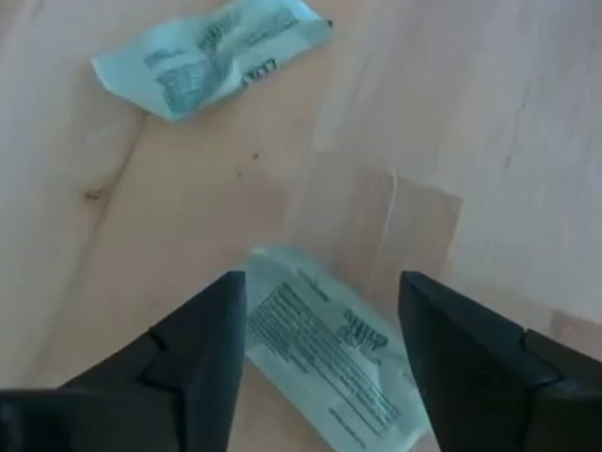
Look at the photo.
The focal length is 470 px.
Distance of the spot at (x=111, y=259) relative to the Truvia sachet near (x=334, y=361)?
2.5 in.
Range to the Truvia sachet near (x=334, y=361)?
4.5 in.
Work out how far the spot at (x=234, y=142) is from the camera's viewpoint.
4.9 in.
What's the camera depth reading for the spot at (x=111, y=259)?
4.8 in.
Tell me how far into the scene the spot at (x=290, y=93) sits, measured from the camera.
5.0 in.
